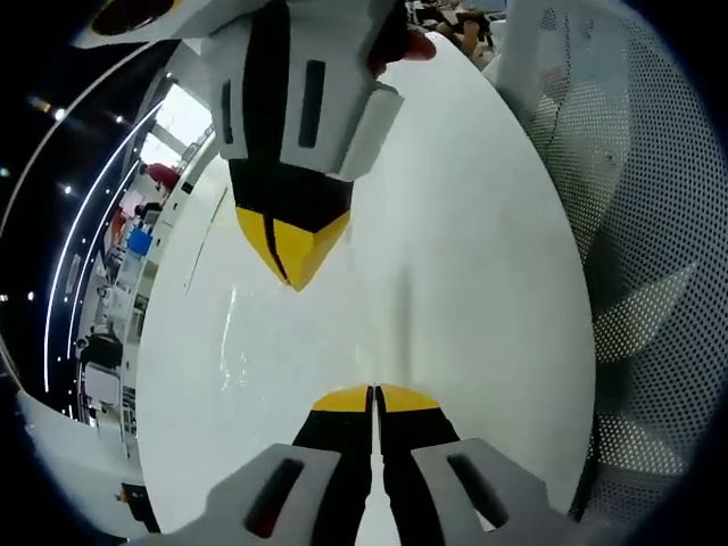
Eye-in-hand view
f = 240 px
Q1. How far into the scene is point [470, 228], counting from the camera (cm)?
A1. 16.3 centimeters

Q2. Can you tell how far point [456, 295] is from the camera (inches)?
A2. 5.9 inches

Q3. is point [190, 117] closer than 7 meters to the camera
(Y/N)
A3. Y

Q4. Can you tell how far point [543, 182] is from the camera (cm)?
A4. 14.4 centimeters

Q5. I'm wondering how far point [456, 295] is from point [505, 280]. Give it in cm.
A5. 3.4 centimeters

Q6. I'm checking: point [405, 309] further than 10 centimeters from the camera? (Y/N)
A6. Y

